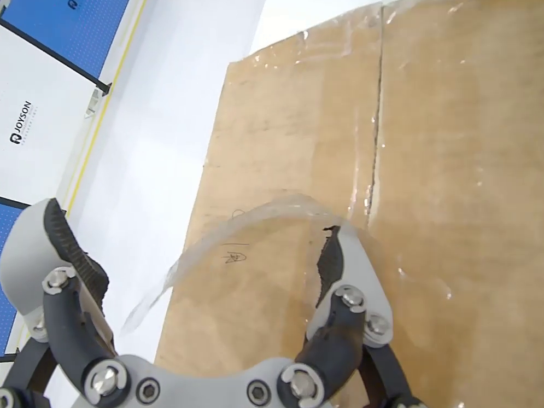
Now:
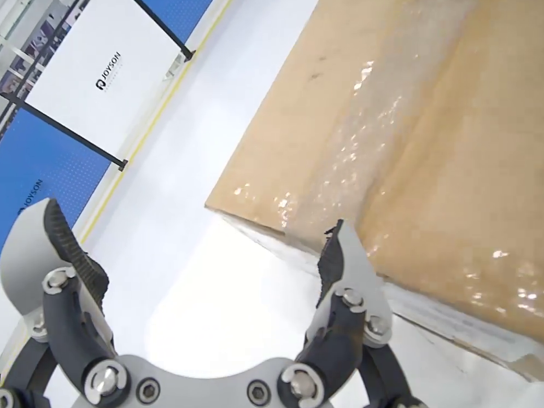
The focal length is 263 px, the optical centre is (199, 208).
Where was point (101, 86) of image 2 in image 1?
[17, 140]
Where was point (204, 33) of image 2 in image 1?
[116, 64]
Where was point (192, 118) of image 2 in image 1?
[124, 154]
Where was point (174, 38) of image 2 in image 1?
[85, 74]
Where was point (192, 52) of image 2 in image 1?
[108, 85]
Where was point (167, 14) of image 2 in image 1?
[73, 52]
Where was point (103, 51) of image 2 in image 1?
[10, 103]
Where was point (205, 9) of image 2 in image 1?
[112, 40]
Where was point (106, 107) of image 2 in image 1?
[29, 159]
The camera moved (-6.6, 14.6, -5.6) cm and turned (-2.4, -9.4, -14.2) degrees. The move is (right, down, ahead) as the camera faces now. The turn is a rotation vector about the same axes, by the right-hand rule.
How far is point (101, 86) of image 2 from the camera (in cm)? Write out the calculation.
Same point in image 1: (17, 140)
Lens distortion: too large to triangulate
Depth ≈ 252.6 cm
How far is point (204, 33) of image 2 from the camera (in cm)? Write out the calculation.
Same point in image 1: (116, 64)
Lens distortion: small
With the camera's turn undone = (116, 64) rotated by (2.4, 9.4, 14.2) degrees = (198, 43)
Disparity in y = 43 - 33 = 10 px
Pixels from centre = 43 - 208 = -165 px
Depth = (focal length · move down - pixels from centre · move ahead) / disparity = (263 · 14.6 - (-165) · (-5.6)) / 10 = (3839.8 - 924) / 10 = 2915.8 / 10 = 291.6 cm
